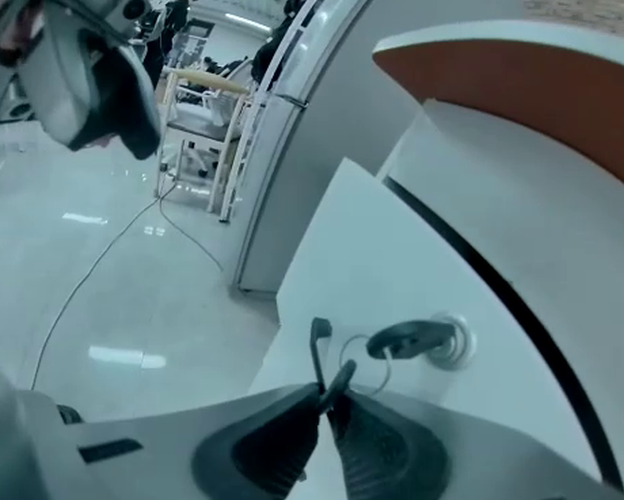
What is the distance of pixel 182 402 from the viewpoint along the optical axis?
43.3 cm

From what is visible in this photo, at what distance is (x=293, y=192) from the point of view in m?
0.625

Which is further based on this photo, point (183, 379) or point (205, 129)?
point (205, 129)

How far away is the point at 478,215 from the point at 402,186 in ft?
0.250

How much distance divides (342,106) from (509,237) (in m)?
0.551

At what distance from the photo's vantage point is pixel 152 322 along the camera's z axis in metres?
0.574

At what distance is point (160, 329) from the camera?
0.571m

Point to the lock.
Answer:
[421,338]

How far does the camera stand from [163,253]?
0.817 m

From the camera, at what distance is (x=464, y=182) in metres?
0.114

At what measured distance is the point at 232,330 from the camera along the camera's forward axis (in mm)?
687

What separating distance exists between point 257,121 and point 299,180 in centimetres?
54.8

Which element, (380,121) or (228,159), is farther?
(228,159)

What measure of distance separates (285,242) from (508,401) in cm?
71.6

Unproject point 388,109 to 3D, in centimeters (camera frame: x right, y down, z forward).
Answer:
(20.6, -40.6, 51.5)

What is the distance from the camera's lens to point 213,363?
1.853 ft

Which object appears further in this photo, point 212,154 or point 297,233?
point 212,154

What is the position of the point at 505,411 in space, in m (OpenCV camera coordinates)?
(0.097, 0.078, 0.057)
